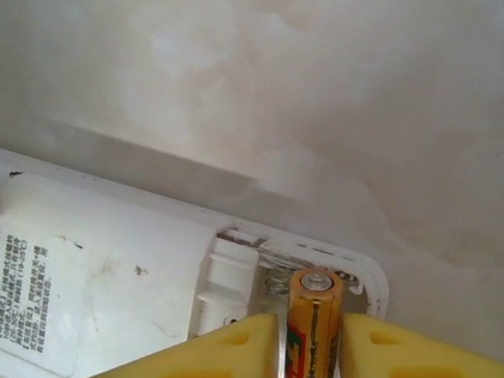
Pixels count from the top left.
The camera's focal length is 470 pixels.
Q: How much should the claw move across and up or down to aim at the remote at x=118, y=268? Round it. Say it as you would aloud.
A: left by four centimetres and up by one centimetre
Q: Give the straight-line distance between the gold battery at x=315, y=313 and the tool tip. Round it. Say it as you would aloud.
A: one centimetre
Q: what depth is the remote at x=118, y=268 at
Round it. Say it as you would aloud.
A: ten centimetres
